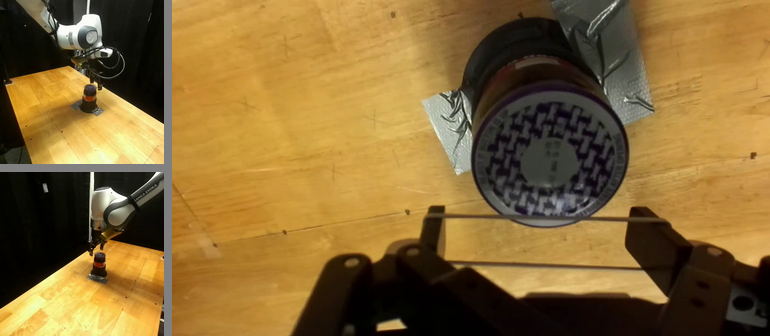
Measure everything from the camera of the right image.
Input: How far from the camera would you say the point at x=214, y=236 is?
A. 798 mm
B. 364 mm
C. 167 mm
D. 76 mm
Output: B.
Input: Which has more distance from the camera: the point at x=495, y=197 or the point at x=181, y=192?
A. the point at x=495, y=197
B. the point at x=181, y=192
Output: B.
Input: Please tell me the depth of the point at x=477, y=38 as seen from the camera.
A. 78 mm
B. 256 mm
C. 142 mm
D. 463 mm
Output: B.
